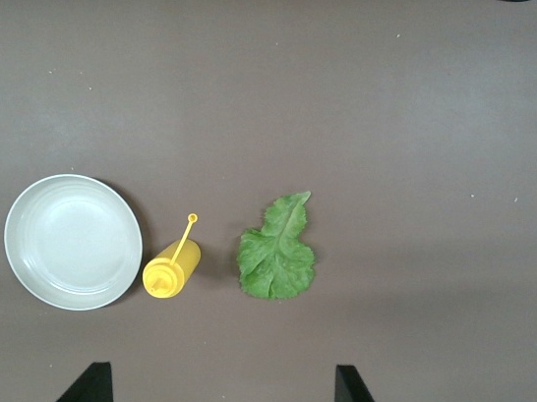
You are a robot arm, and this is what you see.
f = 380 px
end effector tip to the yellow squeeze bottle at pixel column 169, row 268 distance: 0.26 m
end effector lateral offset to the lettuce leaf at pixel column 274, row 262: right by 0.05 m
gripper advance to level with the lettuce leaf at pixel column 274, row 262: 0.39 m
